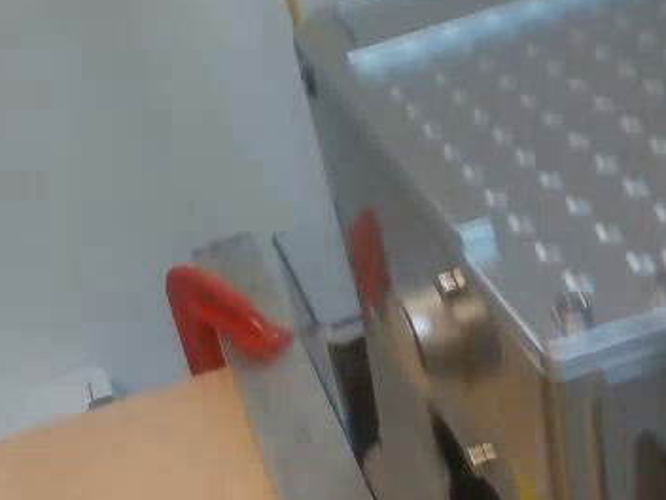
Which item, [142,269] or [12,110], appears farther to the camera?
[142,269]

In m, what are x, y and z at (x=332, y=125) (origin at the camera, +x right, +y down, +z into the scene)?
(0.000, -0.048, 0.443)

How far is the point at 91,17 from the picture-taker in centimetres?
74.0

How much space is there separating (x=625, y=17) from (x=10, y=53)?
430 mm

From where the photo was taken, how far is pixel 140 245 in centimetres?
83.3

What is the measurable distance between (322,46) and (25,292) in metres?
0.449

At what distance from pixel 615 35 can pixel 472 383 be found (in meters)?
0.153

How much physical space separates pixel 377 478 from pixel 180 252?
0.885 ft

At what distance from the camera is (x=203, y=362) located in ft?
2.804

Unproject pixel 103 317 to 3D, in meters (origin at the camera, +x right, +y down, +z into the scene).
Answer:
(-0.172, 0.050, 0.850)

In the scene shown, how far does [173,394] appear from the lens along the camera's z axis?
32.88 inches

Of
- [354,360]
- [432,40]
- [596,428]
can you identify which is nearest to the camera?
[596,428]

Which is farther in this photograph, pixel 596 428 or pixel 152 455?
pixel 152 455

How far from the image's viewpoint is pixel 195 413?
0.811 meters

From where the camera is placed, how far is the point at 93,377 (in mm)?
868

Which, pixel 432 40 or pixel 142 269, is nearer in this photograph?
pixel 432 40

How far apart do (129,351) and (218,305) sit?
0.106m

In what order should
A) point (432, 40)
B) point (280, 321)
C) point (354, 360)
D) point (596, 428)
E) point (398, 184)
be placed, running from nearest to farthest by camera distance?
point (596, 428) → point (398, 184) → point (432, 40) → point (354, 360) → point (280, 321)

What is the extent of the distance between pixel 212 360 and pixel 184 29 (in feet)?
0.814

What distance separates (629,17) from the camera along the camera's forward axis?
1.474 feet

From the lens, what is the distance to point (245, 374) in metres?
0.776

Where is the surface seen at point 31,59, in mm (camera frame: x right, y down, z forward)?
(-197, -125, 741)

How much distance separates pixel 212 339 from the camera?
0.847 m
